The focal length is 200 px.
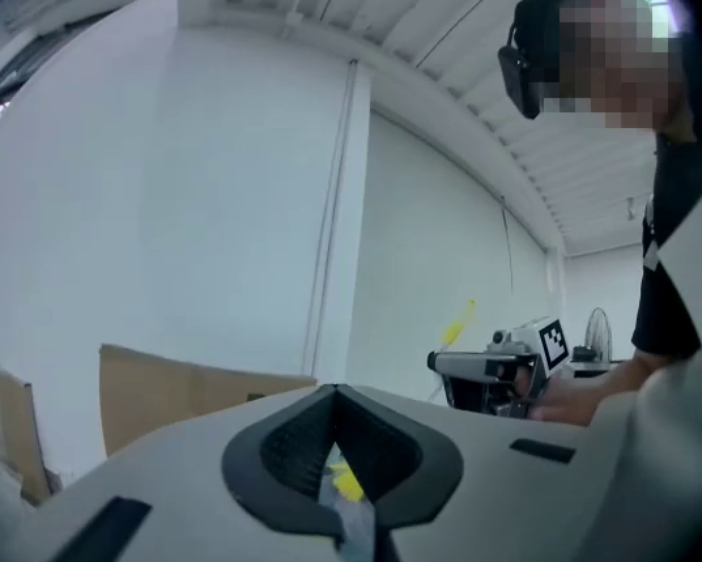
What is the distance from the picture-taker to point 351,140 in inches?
27.95

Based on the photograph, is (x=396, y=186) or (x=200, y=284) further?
(x=396, y=186)

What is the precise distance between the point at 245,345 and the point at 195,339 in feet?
0.458

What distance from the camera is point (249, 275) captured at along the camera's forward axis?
51.7cm

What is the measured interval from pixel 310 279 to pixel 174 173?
0.561 metres

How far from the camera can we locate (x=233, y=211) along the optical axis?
515 millimetres

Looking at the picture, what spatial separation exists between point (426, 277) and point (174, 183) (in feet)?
3.880

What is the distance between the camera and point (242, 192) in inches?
20.91

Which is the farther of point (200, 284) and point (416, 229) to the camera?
point (416, 229)

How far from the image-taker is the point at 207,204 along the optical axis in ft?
1.572

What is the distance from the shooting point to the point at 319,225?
63.3 centimetres

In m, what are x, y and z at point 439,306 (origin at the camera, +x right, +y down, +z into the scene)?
(0.516, 0.145, 1.101)

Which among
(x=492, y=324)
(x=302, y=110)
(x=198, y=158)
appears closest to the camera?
(x=198, y=158)

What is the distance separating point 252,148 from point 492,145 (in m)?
2.011

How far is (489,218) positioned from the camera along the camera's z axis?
1571mm

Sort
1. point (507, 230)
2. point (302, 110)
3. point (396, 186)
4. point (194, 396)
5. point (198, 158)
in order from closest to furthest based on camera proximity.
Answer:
point (194, 396)
point (198, 158)
point (302, 110)
point (396, 186)
point (507, 230)

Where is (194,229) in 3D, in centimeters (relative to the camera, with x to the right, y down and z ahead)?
(-44.4, -15.2, 45.7)

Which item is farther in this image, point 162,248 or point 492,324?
point 492,324

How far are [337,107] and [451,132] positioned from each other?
1144mm

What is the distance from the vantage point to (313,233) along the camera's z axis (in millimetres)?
621

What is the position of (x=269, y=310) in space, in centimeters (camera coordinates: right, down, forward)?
(-23.1, 8.4, 53.1)

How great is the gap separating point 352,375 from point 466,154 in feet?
6.531

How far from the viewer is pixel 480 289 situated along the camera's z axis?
4.378ft
